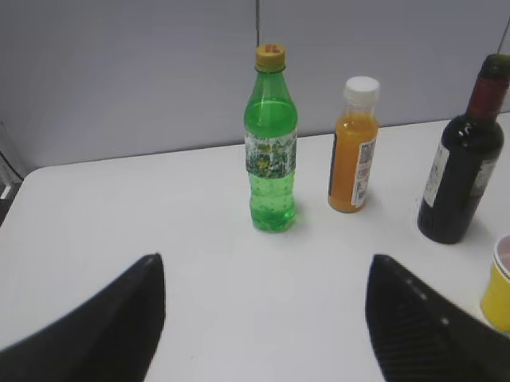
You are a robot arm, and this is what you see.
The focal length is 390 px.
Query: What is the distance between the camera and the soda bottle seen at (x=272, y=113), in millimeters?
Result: 383 millimeters.
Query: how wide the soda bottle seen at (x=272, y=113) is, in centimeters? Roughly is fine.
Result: 5 centimeters.
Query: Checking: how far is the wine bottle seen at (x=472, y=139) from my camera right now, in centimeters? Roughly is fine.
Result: 38 centimeters.
